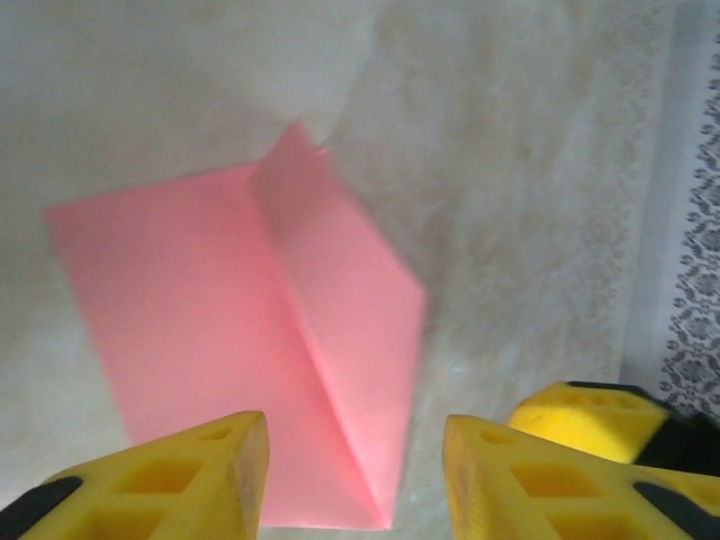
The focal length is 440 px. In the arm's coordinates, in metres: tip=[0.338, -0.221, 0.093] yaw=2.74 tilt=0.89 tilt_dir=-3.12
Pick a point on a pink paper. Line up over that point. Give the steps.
Pink paper: pixel (241, 287)
Going straight down, the gripper lands at: (186, 359)
Gap right in the picture ≈ 0.021 m
Gap up in the picture ≈ 0.021 m
Picture right, in the arm's axes = (cos(yaw), sin(yaw)) = (cos(2.74), sin(2.74)) = (-0.920, 0.391)
Picture up, in the arm's axes = (-sin(yaw), cos(yaw)) = (-0.391, -0.920)
Move = gap right × picture right + gap up × picture up = 0.021 × (-0.920, 0.391) + 0.021 × (-0.391, -0.920) = (-0.028, -0.011) m
New position = tip + move = (0.338, -0.221) + (-0.028, -0.011) = (0.310, -0.232) m
Length of the move = √((-0.028)² + (-0.011)²) = 0.030 m
Lined up before the move (within 0.02 m)? 0.030 ≥ 0.02, so no
